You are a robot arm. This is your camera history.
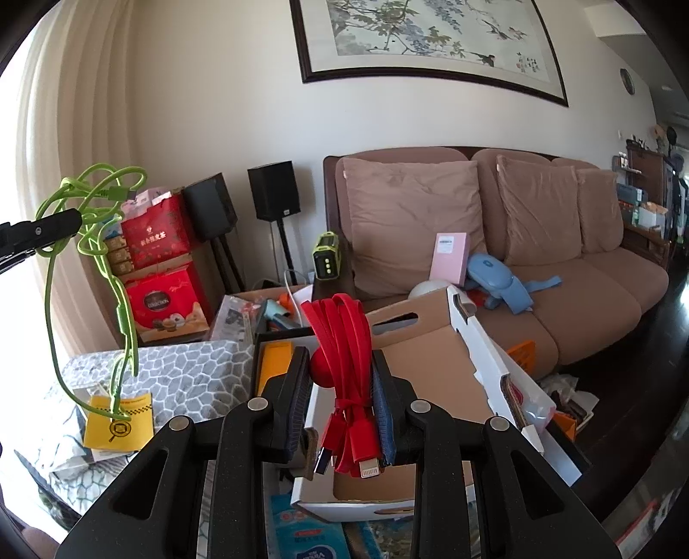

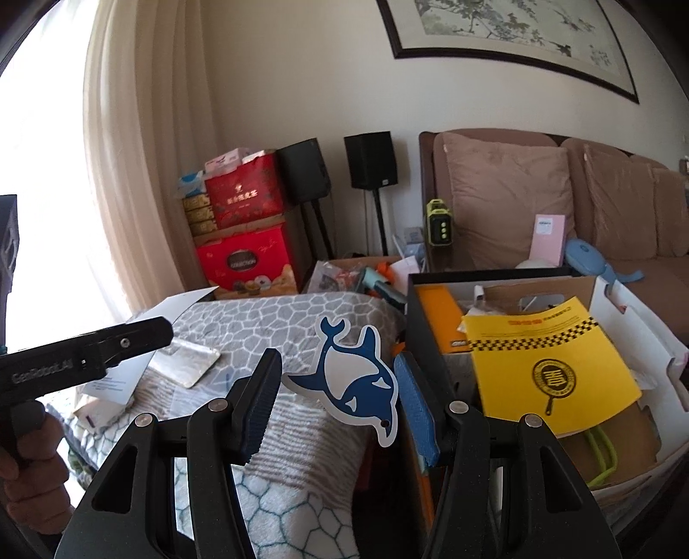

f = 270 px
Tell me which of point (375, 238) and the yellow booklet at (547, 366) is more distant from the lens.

point (375, 238)

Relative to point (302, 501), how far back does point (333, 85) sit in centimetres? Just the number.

80.2

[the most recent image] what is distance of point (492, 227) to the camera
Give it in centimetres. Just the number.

74.4

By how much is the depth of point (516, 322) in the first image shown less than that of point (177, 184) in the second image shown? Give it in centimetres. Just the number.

16.7

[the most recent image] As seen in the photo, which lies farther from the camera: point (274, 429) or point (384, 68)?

point (384, 68)

